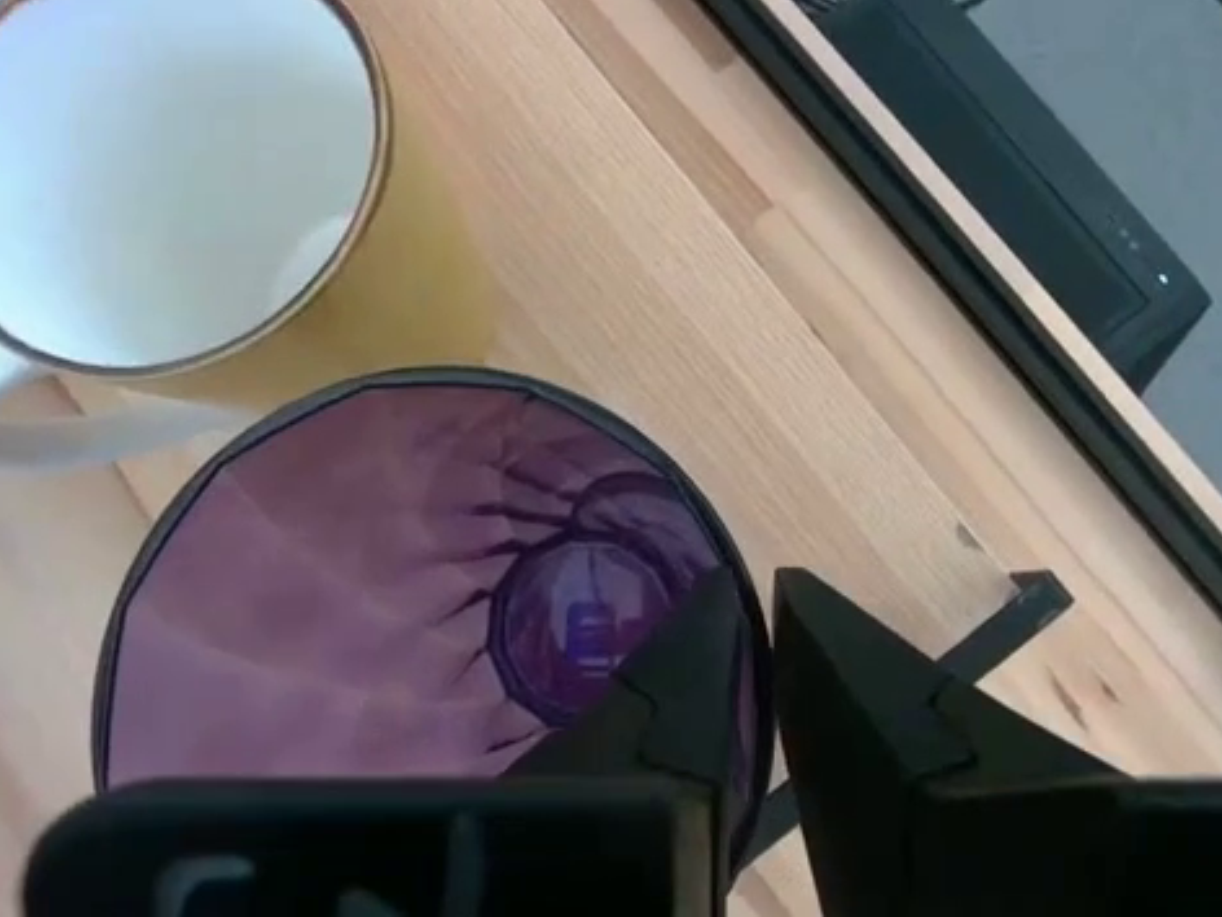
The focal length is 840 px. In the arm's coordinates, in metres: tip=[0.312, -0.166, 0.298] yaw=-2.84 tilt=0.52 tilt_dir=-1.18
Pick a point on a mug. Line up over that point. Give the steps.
Mug: at (148, 164)
Going straight down, the gripper lands at: (739, 596)
Offset right in the picture ~ -0.122 m
Offset up in the picture ~ 0.084 m
Picture right, in the arm's axes = (cos(yaw), sin(yaw)) = (cos(-2.84), sin(-2.84)) = (-0.955, -0.297)
Picture up, in the arm's axes = (-sin(yaw), cos(yaw)) = (0.297, -0.955)
Move = offset right * picture right + offset up * picture up = -0.122 * (-0.955, -0.297) + 0.084 * (0.297, -0.955) = (0.141, -0.044) m
Target = tip + move = (0.312, -0.166) + (0.141, -0.044) = (0.453, -0.210) m
Distance to move = sqrt(0.141**2 + (-0.044)**2) = 0.148 m
Lined up to begin with (within 0.02 m)? 0.148 >= 0.02, so no
